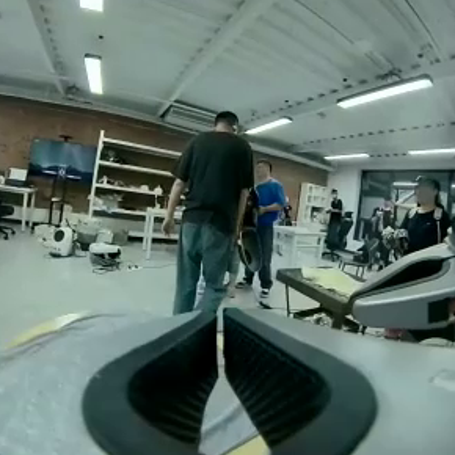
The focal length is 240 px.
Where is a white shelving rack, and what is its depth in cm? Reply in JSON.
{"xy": [162, 176], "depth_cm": 488.3}
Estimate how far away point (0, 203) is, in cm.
313.2
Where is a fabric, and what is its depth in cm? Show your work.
Position in the image: (214, 165)
Opposite edges: (200, 224), (225, 131)
Span in pixels = sqrt((225 - 200)^2 + (224 - 131)^2) = 96 px
True span ≈ 62.8 cm
Distance from the camera = focal length * true span / span in pixels = 240 * 62.8 / 96 = 157.0 cm
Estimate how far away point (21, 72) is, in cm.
333.1
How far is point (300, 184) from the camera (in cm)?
597.1
